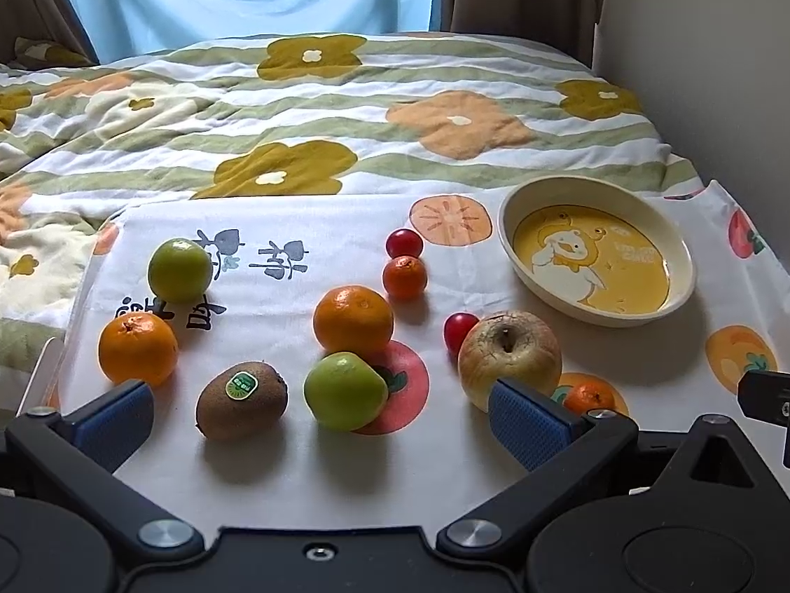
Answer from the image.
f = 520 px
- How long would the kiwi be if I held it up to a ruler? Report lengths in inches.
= 2.5
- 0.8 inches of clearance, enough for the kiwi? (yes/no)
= no
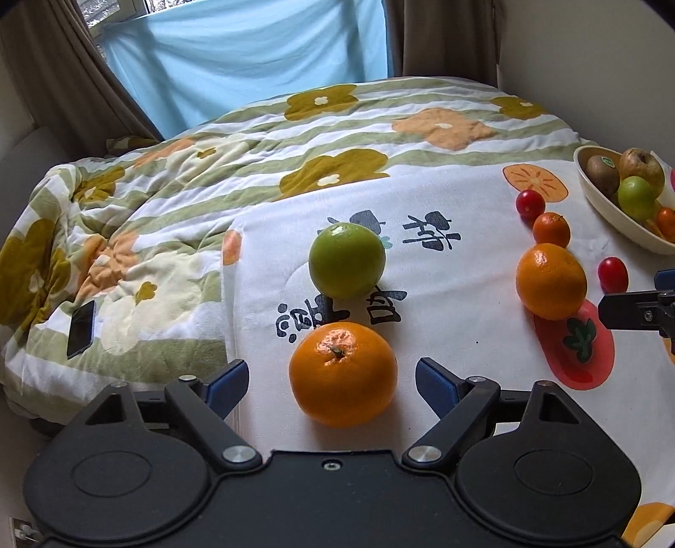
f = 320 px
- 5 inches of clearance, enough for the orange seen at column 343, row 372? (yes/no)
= yes
